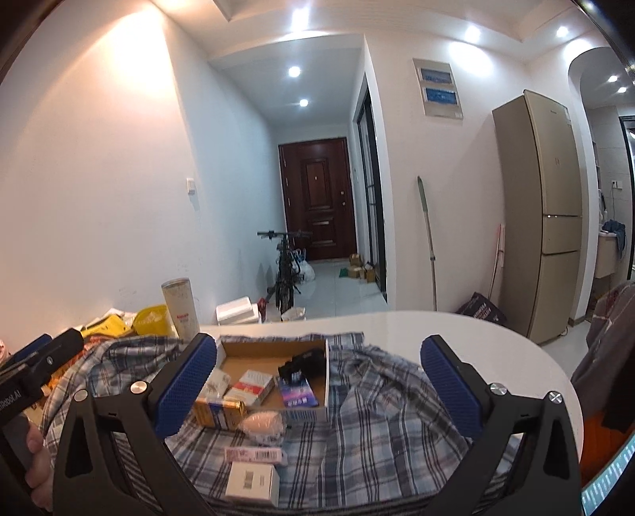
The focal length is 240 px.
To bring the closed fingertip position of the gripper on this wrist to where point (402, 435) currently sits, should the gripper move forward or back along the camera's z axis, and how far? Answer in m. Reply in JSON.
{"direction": "forward", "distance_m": 0.128}

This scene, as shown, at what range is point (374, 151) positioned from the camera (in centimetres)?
234.9

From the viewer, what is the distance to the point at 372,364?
1.351 feet

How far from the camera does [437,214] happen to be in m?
1.481

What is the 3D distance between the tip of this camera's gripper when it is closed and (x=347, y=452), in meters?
0.239

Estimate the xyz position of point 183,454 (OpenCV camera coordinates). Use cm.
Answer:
(-19.3, 27.6, 23.5)

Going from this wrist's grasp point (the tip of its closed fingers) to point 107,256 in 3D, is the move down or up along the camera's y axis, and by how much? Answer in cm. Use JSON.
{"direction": "up", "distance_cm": 7.2}

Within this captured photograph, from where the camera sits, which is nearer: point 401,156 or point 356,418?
point 356,418

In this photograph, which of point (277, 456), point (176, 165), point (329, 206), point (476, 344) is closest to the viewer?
point (277, 456)

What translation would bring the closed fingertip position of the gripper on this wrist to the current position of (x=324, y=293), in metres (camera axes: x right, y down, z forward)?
(0.093, 0.300, 2.815)

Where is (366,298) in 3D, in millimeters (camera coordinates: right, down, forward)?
(554, 365, 2623)

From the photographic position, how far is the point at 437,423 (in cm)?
25.9

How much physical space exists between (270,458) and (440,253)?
163.5cm

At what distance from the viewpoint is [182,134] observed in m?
1.179

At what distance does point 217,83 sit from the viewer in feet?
5.008

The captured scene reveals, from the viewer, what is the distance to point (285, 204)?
4172mm

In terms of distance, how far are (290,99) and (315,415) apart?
3.244m

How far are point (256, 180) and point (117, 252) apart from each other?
85.31 inches

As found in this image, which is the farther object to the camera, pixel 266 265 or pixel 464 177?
pixel 266 265

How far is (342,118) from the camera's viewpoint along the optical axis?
3.395 meters

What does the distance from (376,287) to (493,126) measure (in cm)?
219.4

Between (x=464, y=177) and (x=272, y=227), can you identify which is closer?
(x=464, y=177)

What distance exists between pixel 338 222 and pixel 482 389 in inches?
166.54

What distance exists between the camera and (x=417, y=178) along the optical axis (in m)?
1.439

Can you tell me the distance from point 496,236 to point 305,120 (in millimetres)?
3271

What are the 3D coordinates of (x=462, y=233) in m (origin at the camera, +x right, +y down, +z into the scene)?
(1.032, -0.227, 1.493)

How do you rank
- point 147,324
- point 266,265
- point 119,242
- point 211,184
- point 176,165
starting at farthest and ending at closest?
point 266,265, point 211,184, point 176,165, point 119,242, point 147,324
